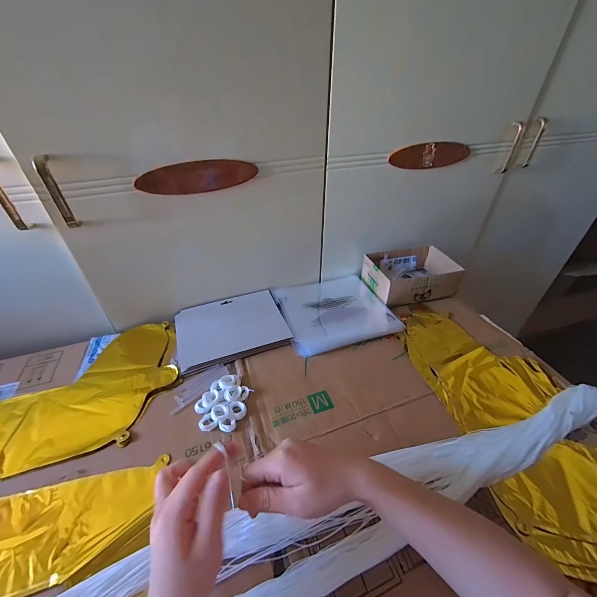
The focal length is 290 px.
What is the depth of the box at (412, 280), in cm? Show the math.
Opposite edges: (364, 282), (464, 269)
True size ~ 23.2 cm
Size in the image = sqrt((464 - 364)**2 + (282 - 269)**2) = 101 px
Depth = focal length * true size / size in the image = 290 * 23.2 / 101 = 66.6 cm
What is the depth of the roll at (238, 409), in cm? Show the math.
Opposite edges: (237, 401), (237, 420)
True size ~ 3.0 cm
Size in the image = 420 - 401 = 19 px
Depth = focal length * true size / size in the image = 290 * 3.0 / 19 = 45.8 cm
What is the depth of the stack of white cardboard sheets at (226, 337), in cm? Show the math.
Opposite edges: (176, 357), (287, 323)
True size ~ 23.1 cm
Size in the image = sqrt((287 - 176)**2 + (357 - 323)**2) = 116 px
Depth = focal length * true size / size in the image = 290 * 23.1 / 116 = 57.8 cm
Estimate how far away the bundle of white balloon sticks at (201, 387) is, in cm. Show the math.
Opposite edges: (175, 401), (227, 366)
True size ~ 10.3 cm
Size in the image = sqrt((227 - 175)**2 + (401 - 366)**2) = 63 px
Depth = focal length * true size / size in the image = 290 * 10.3 / 63 = 47.4 cm
